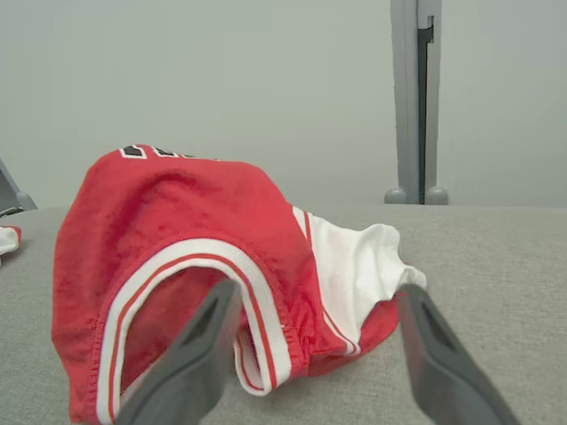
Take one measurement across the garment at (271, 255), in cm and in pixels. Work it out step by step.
True size ≈ 22.3 cm
Edges: (53, 298), (397, 231)
Apparent size = √((397 - 53)² + (298 - 231)²) = 350 px
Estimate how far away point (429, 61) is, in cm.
58.7
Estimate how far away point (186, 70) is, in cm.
70.2
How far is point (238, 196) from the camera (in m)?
0.228
